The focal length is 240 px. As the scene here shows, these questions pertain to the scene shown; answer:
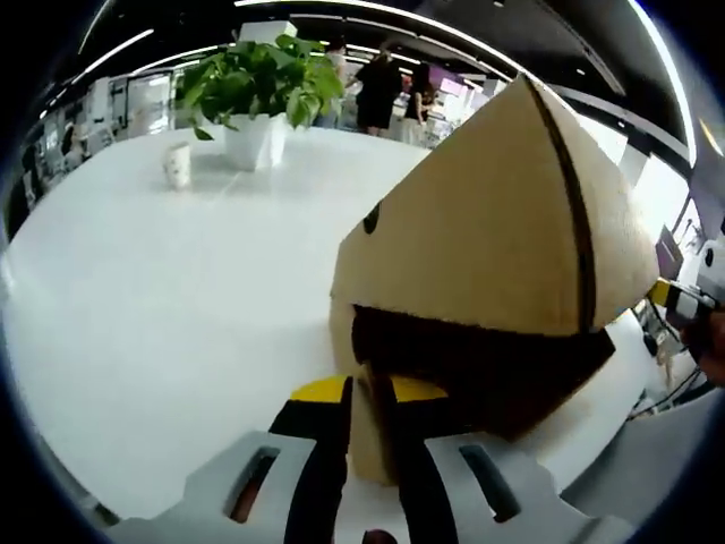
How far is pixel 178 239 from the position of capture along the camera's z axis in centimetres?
25.2

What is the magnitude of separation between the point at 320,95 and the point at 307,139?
322 mm

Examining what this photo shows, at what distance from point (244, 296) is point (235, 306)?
0.052 ft

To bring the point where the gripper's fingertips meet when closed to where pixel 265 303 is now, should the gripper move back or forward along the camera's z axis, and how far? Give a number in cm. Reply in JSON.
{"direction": "forward", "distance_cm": 10.0}

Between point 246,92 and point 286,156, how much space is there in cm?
25.1

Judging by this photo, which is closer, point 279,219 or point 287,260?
point 287,260

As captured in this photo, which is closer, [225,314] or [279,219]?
[225,314]

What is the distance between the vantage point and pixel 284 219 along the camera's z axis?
0.337 meters

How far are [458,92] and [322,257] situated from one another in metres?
3.697

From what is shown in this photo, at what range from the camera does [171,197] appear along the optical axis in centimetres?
31.9

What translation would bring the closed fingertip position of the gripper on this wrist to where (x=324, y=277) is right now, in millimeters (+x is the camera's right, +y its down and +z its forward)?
(-50, -43, 146)

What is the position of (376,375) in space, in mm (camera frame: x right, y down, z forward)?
(3, 51, 108)

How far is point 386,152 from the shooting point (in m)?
0.763

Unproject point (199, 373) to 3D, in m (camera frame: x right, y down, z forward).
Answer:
(-0.145, 0.087, 0.151)

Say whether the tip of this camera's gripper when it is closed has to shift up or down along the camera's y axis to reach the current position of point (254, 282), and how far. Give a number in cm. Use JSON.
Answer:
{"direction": "up", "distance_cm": 3.7}

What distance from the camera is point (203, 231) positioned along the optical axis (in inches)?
10.86

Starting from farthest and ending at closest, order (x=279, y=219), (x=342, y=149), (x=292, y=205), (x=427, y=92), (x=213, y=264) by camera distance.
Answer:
(x=427, y=92), (x=342, y=149), (x=292, y=205), (x=279, y=219), (x=213, y=264)

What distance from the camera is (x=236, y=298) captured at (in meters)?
0.217

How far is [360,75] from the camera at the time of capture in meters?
2.069

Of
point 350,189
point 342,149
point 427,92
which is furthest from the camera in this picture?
point 427,92

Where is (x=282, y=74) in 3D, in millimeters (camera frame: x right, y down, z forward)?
(-156, -346, 296)

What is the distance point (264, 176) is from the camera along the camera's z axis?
0.435 metres

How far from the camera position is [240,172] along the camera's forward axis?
0.430 meters

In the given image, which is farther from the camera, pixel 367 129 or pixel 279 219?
pixel 367 129

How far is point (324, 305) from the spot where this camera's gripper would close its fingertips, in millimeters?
126

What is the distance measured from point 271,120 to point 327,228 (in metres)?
0.269

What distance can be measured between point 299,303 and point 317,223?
0.492 feet
